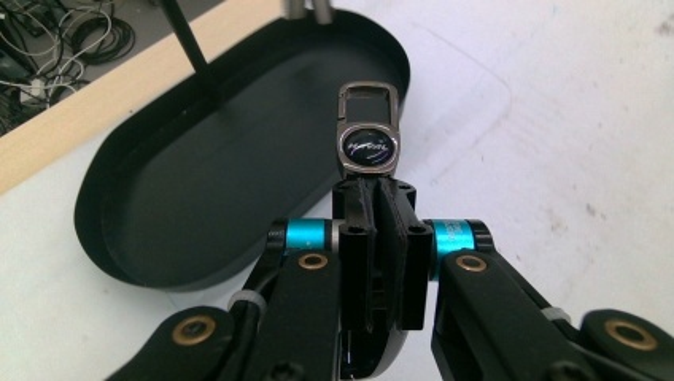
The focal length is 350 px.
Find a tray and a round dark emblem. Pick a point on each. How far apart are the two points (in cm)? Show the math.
Tray: at (199, 183), depth: about 28.9 cm
Round dark emblem: at (366, 146), depth: about 13.1 cm
Gap in the image plane: about 12.7 cm
Depth gap = 28.9 - 13.1 = 15.8 cm
Distance = sqrt(gap in the image plane^2 + depth gap^2) = sqrt(12.7^2 + 15.8^2) = 20.3 cm
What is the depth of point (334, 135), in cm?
30.4
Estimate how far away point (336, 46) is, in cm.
34.3
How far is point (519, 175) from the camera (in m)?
0.283
